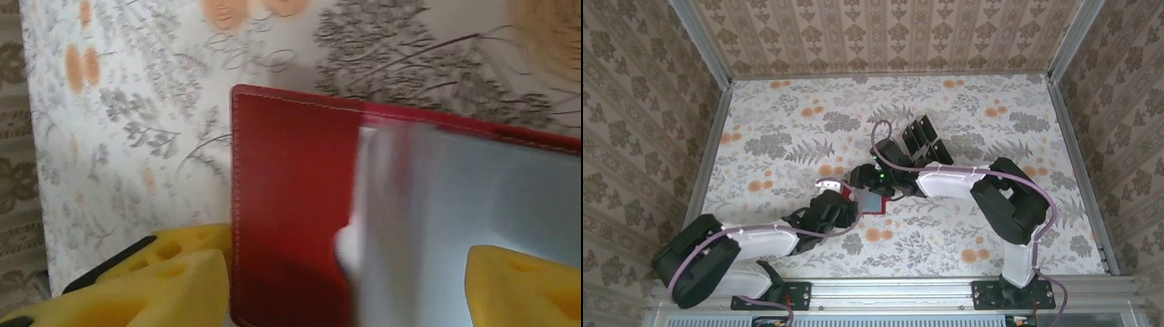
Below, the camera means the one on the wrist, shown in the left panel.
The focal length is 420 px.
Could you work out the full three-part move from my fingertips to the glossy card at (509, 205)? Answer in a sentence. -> Along the gripper's own axes, the glossy card at (509, 205) is offset from the fingertips by 4.1 cm to the right, 0.6 cm up and 1.4 cm forward.
